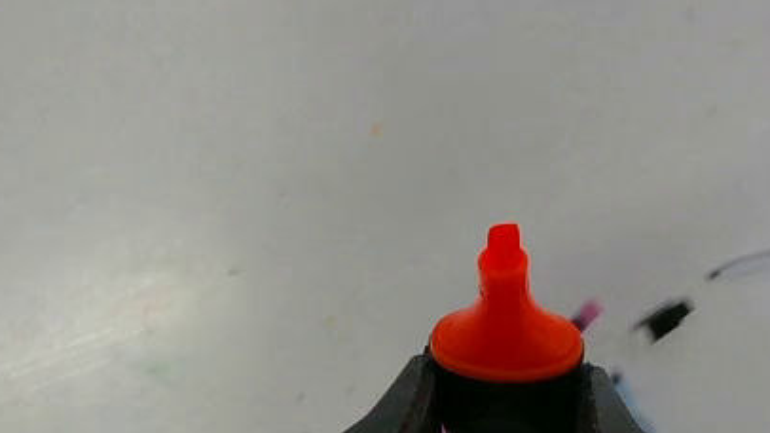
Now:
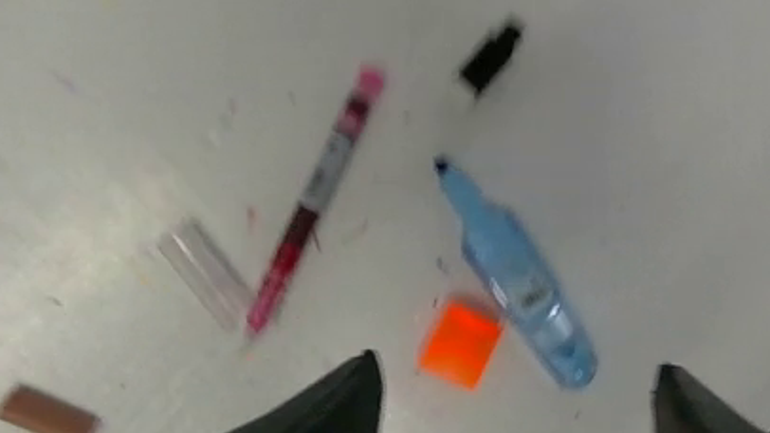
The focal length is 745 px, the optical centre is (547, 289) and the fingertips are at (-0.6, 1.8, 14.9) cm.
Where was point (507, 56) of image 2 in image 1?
[677, 322]
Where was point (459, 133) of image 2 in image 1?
[633, 361]
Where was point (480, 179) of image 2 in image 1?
[638, 396]
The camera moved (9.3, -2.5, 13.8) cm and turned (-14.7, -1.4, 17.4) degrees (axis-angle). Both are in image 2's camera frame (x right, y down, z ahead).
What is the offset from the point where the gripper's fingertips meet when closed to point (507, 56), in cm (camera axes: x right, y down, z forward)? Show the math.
Match in image 1: (677, 322)
Lens distortion: small
With the camera's turn undone = (677, 322) rotated by (14.7, 1.4, -17.4) degrees = (674, 86)
Shift in x = 674 − 507 = 167 px
Pixels from centre = 674 − 547 = 127 px
Depth = (focal length × move right − pixels from centre × move ahead) ÷ shift = (745 × 9.3 − 127 × 13.8) ÷ 167 = (6928.5 − 1752.6) ÷ 167 = 5175.9 ÷ 167 = 31.0 cm
Right of the camera = (x − centre x) × depth ÷ focal length = (507 − 547) × 31.0 ÷ 745 = -1.7 cm
Down from the camera = (y − centre y) × depth ÷ focal length = (56 − 289) × 31.0 ÷ 745 = -9.7 cm
From the fingertips = (right, down, depth) − fingertips = (-1.7, -9.7, 31.0) − (-0.6, 1.8, 14.9) = (-1.1, -11.5, 16.1) cm
Would closing now pinch that exact spot? no
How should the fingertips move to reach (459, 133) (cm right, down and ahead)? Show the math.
Match in image 1: (633, 361)
Lens distortion: small
With the camera's turn undone = (633, 361) rotated by (14.7, 1.4, -17.4) degrees = (641, 139)
Shift in x = 641 − 459 = 182 px
Pixels from centre = 641 − 547 = 94 px
Depth = (focal length × move right − pixels from centre × move ahead) ÷ shift = (745 × 9.3 − 94 × 13.8) ÷ 182 = (6928.5 − 1297.2) ÷ 182 = 5631.3 ÷ 182 = 30.9 cm
Right of the camera = (x − centre x) × depth ÷ focal length = (459 − 547) × 30.9 ÷ 745 = -3.6 cm
Down from the camera = (y − centre y) × depth ÷ focal length = (133 − 289) × 30.9 ÷ 745 = -6.5 cm
From the fingertips = (right, down, depth) − fingertips = (-3.6, -6.5, 30.9) − (-0.6, 1.8, 14.9) = (-3.0, -8.3, 16.0) cm
Would closing now pinch that exact spot? no
